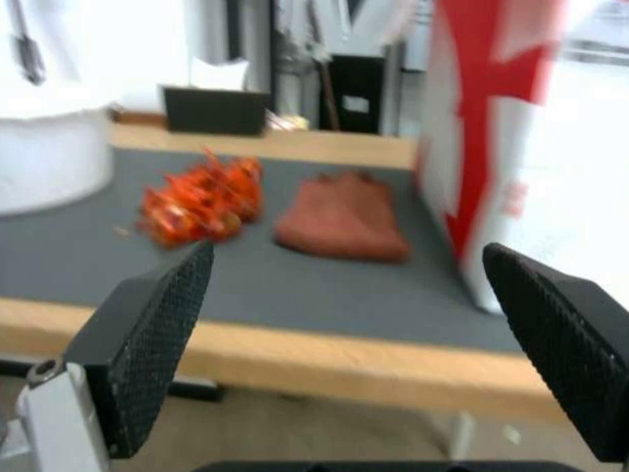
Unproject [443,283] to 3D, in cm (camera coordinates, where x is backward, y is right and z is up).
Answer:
(-31.5, 12.4, -3.4)

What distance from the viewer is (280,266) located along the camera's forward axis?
32.9 cm

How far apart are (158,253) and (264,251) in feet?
0.353

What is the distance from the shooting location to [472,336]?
259 millimetres

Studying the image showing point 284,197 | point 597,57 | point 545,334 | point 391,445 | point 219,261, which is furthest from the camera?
point 391,445

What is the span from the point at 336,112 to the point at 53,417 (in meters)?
2.860

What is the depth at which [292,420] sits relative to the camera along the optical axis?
1128 millimetres

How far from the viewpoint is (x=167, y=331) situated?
0.094 m

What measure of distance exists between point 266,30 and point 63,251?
108.7cm

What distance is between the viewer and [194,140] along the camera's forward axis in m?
0.726

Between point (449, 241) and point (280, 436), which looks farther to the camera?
point (280, 436)

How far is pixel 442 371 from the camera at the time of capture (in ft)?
0.760

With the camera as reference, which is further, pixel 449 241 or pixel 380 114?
pixel 380 114

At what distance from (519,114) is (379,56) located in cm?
259.9

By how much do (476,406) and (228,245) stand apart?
25.8cm

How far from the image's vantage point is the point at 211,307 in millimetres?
275

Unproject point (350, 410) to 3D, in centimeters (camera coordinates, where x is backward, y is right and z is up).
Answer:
(-115.9, 12.8, -46.1)

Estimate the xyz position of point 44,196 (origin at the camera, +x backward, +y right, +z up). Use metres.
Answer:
(-0.403, -0.328, 0.036)

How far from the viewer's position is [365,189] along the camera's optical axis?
45.4cm

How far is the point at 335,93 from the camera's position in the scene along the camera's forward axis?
275.3 cm

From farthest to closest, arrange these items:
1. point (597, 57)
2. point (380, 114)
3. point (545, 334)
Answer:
point (380, 114) → point (597, 57) → point (545, 334)

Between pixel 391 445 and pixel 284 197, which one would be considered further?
pixel 391 445

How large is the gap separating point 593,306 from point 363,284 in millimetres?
229
